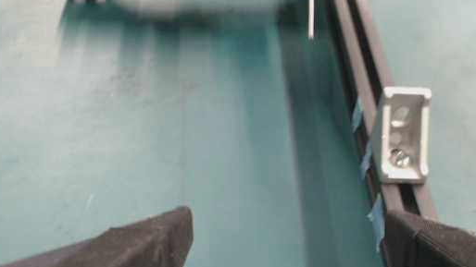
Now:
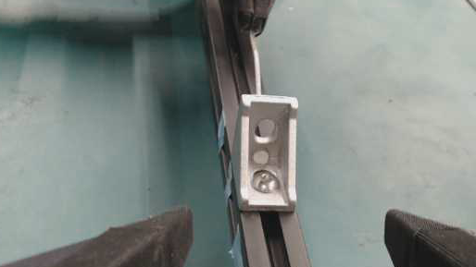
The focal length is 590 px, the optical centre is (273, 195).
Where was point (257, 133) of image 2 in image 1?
[394, 118]
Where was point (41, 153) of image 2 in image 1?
[204, 132]
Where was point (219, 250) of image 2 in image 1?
[359, 214]
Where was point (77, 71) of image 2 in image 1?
[223, 59]
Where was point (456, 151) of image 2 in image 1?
out of view
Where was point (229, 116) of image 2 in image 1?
[364, 102]
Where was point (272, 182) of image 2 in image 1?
[406, 159]
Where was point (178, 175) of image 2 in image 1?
[316, 150]
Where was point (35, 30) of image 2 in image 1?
[184, 22]
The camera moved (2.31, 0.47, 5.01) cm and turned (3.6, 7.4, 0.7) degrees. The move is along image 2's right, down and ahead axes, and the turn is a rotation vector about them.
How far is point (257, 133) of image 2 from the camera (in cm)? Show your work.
In image 1: (394, 118)
Lens distortion: small
Corrected for the turn = (394, 118) rotated by (-3.6, -7.4, -0.7) degrees = (315, 156)
Disparity in x = 315 - 257 = 58 px
Pixels from centre = 315 - 273 = 42 px
Depth = (focal length * move right - pixels from centre * move ahead) / disparity = (590 * 2.31 - 42 * 5.01) / 58 = (1362.9 - 210.42) / 58 = 1152.48 / 58 = 19.9 cm
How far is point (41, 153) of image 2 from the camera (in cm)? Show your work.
In image 1: (204, 132)
Lens distortion: small
Corrected for the turn = (204, 132) rotated by (-3.6, -7.4, -0.7) degrees = (125, 170)
Disparity in x = 125 - 41 = 84 px
Pixels from centre = 125 - 273 = -148 px
Depth = (focal length * move right - pixels from centre * move ahead) / disparity = (590 * 2.31 - (-148) * 5.01) / 84 = (1362.9 - (-741.48)) / 84 = 2104.38 / 84 = 25.1 cm
